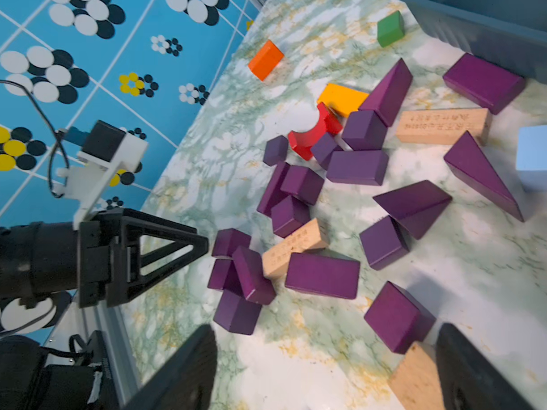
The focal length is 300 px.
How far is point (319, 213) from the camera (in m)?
0.304
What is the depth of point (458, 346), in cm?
8.1
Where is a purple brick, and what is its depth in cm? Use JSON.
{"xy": [400, 322], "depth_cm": 18.5}
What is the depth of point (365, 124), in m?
0.282
